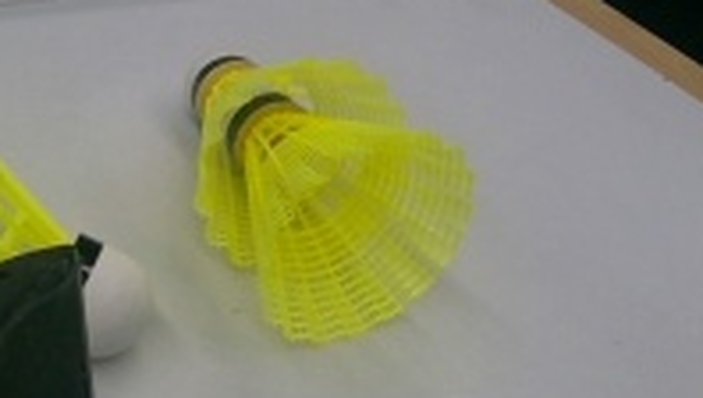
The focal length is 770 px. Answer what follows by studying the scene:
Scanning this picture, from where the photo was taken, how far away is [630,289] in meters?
0.269

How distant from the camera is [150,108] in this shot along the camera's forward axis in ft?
0.873

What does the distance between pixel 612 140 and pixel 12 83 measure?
24.3 centimetres

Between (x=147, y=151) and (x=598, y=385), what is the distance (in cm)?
15.8

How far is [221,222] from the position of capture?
0.219 meters

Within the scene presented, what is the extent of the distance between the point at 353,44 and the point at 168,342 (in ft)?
0.596

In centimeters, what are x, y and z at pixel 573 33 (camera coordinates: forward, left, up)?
(41.2, -11.7, 8.7)

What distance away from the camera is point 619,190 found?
315 mm

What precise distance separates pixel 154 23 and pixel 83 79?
0.050 metres

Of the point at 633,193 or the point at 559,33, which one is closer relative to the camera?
the point at 633,193

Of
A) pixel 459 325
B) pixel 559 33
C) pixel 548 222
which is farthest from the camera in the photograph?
pixel 559 33

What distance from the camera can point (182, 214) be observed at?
23.2 centimetres

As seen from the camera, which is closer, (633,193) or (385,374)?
(385,374)

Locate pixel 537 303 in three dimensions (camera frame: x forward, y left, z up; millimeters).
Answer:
(249, -60, -34)

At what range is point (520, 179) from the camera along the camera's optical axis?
0.298 m

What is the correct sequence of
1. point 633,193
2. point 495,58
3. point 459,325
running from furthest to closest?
1. point 495,58
2. point 633,193
3. point 459,325

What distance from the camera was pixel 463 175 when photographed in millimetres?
206

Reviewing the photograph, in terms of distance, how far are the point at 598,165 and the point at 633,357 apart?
4.07 inches

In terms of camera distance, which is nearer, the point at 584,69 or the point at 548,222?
the point at 548,222

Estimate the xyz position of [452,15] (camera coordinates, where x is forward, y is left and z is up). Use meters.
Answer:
(0.387, -0.050, 0.090)

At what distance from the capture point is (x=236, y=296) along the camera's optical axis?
215mm

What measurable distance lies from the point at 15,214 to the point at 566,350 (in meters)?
0.161

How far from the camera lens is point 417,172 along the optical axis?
216 mm
